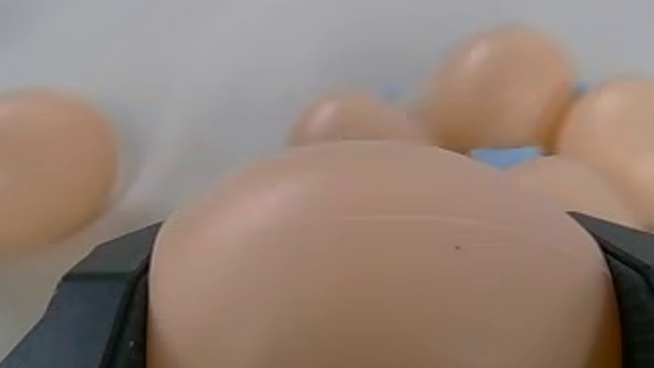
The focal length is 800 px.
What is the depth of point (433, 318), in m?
0.07
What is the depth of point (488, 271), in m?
0.07
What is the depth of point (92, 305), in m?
0.07
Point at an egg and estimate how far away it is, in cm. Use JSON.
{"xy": [384, 342], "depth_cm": 7.0}
